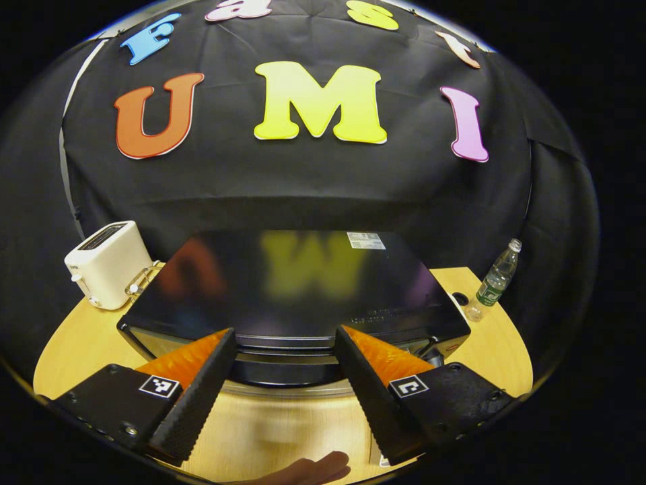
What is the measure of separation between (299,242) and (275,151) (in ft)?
1.016

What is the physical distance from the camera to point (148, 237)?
47.7cm

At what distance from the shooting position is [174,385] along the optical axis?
0.051m

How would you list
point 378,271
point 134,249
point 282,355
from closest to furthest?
point 282,355 → point 378,271 → point 134,249

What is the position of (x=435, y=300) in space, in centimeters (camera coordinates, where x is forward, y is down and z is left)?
(17.3, 5.8, -10.5)

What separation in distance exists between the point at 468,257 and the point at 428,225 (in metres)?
0.271

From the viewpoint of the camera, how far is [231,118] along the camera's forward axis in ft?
1.251

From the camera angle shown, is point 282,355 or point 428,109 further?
point 428,109

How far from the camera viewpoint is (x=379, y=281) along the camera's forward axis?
0.196 metres

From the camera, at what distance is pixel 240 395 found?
195 mm

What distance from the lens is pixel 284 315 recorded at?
15.0 centimetres

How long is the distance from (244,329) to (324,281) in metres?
0.085

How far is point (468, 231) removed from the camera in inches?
23.91

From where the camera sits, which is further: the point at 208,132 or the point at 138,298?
the point at 208,132

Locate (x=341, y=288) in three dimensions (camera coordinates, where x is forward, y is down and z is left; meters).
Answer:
(0.183, 0.045, -0.017)

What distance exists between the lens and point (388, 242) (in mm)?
272

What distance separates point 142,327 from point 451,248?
777mm

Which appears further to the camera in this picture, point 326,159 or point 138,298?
point 326,159

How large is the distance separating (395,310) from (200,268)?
0.190m

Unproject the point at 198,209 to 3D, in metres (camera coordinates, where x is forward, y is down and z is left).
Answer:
(0.473, -0.099, 0.313)

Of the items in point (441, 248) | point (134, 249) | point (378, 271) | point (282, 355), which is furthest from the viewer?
point (441, 248)

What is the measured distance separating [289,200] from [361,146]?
230 millimetres

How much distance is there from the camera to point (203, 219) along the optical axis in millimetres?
490
